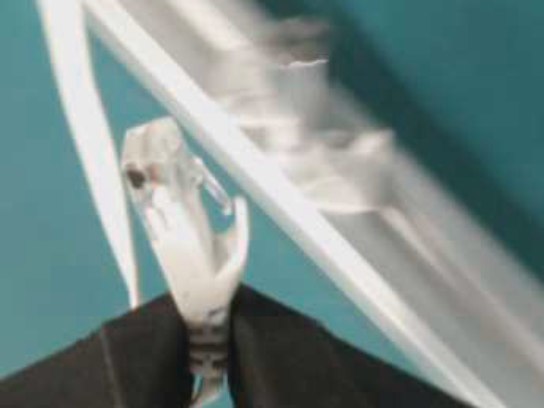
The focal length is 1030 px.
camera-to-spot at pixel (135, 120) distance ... 30.3 centimeters
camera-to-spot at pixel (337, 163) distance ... 26.1 centimeters
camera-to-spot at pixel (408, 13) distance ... 31.0 centimeters
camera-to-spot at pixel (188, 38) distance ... 28.2 centimeters
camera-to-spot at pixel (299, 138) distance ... 26.6 centimeters
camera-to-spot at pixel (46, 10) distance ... 31.4 centimeters
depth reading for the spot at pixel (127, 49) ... 30.1 centimeters
